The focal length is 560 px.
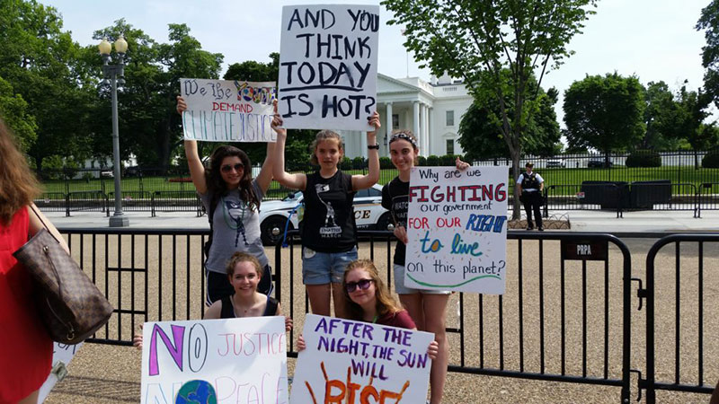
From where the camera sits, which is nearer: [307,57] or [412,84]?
[307,57]

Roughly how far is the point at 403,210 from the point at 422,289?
21.4 inches

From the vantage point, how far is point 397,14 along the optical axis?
1659 cm

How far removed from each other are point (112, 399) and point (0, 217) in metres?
2.58

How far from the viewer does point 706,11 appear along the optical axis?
39.6 meters

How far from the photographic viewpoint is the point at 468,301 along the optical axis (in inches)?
283

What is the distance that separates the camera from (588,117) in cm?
6606

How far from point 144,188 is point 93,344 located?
28504mm

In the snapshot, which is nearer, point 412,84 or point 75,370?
point 75,370

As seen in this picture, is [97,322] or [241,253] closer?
[97,322]

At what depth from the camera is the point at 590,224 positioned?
17.3 m

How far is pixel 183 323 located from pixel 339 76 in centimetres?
192

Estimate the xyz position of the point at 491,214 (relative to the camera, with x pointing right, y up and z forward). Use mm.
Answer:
(862, -79, 3672)

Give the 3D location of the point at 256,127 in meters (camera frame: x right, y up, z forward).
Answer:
(-0.81, 0.59, 4.44)

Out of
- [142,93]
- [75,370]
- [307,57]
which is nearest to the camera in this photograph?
[307,57]

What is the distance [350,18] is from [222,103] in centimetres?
117

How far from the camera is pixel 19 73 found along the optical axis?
141ft

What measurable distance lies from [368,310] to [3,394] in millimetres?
1905

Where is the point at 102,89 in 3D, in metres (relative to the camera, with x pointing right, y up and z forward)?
(-27.58, 12.12, 60.25)

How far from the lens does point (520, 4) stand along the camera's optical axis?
16.0 m

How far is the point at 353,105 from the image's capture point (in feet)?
12.8

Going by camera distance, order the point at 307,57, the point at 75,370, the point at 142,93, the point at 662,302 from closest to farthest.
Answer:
the point at 307,57
the point at 75,370
the point at 662,302
the point at 142,93

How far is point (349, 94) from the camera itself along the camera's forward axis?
153 inches
